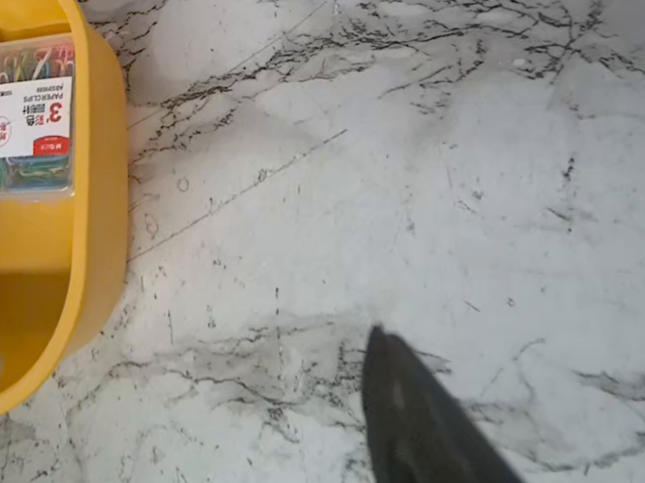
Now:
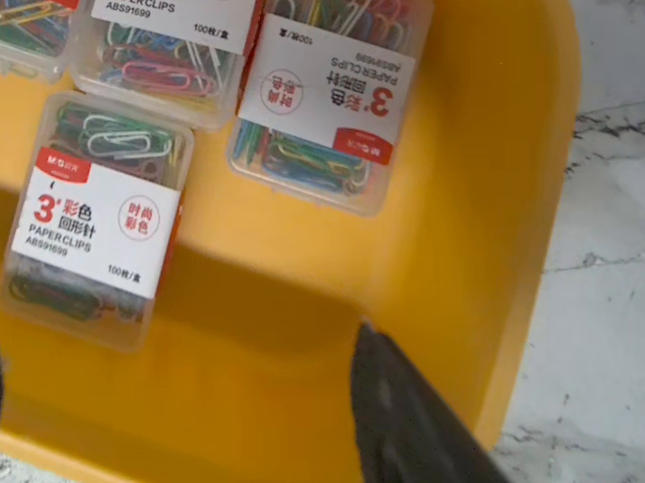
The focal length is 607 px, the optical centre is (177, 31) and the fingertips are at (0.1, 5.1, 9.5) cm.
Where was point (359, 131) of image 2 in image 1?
[46, 137]
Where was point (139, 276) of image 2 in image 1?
out of view
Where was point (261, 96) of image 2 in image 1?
out of view
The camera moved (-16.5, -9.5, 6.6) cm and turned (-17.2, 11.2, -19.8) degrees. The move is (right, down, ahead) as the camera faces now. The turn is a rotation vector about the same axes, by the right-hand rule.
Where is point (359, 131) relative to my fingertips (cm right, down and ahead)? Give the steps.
Same point in image 1: (46, 137)
Lens distortion: small
With the camera's turn undone = (46, 137) rotated by (17.2, -11.2, 19.8) degrees = (-83, -119)
Disparity in x = -83 − 359 = -442 px
Pixels from centre = -83 − 177 = -260 px
Depth = (focal length × move right − pixels from centre × move ahead) / disparity = (607 × (-16.5) − (-260) × 6.6) / (-442) = (-10015.5 − (-1716)) / (-442) = -8299.5 / (-442) = 18.8 cm
Right of the camera ≈ 5.6 cm
Down from the camera ≈ 2.9 cm
Offset = (right, down, depth) − fingertips = (5.6, 2.9, 18.8) − (0.1, 5.1, 9.5) = (5.5, -2.2, 9.3) cm
Between the fingers? no
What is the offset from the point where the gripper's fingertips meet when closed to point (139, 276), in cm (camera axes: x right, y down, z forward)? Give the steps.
Same point in image 1: out of view, so can't triangulate
Estimated depth ≈ 19.2 cm
Right of the camera ≈ -1.2 cm
Down from the camera ≈ 7.2 cm
Offset = (right, down, depth) − fingertips = (-1.2, 7.2, 19.2) − (0.1, 5.1, 9.5) = (-1.3, 2.1, 9.7) cm
Between the fingers? no
